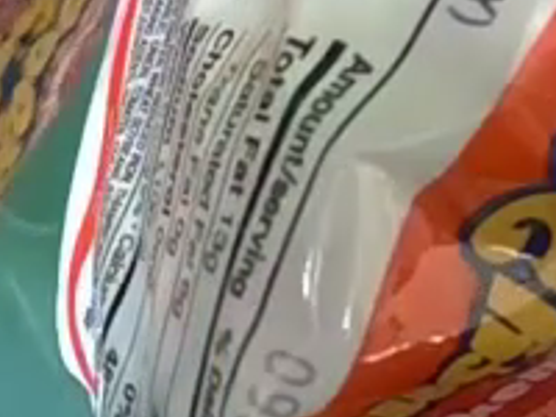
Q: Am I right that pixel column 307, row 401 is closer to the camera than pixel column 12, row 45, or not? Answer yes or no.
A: yes
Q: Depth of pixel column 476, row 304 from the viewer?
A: about 69 millimeters
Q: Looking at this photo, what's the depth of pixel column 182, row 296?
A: about 75 millimeters
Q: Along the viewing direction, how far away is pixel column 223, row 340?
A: about 72 millimeters
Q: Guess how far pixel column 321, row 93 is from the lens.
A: about 71 millimeters
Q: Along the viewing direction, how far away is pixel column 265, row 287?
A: about 71 millimeters
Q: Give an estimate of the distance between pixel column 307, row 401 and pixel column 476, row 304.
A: about 15 millimeters
